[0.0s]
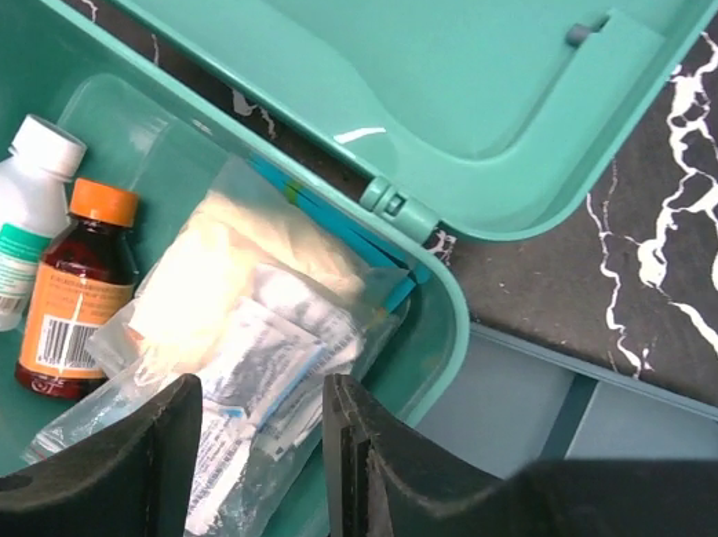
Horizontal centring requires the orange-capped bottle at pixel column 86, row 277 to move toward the right.
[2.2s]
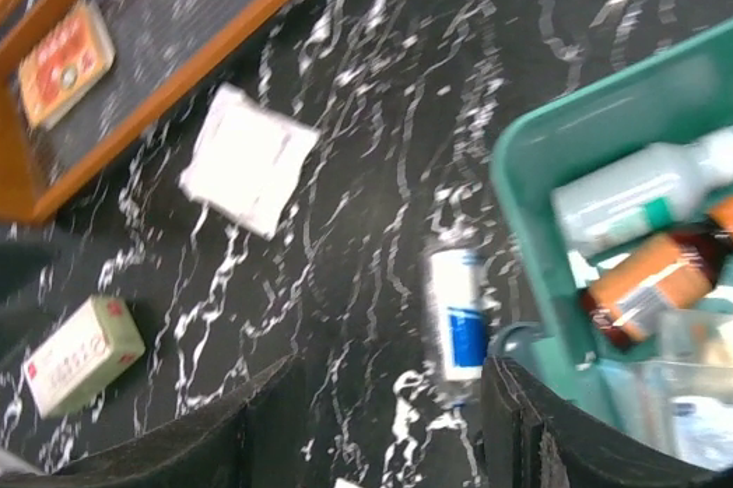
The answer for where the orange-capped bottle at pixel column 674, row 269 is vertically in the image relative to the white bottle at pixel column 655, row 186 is down.
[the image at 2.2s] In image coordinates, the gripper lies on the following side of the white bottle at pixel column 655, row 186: left.
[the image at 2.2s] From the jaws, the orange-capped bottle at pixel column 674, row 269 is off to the right as seen in the photo.
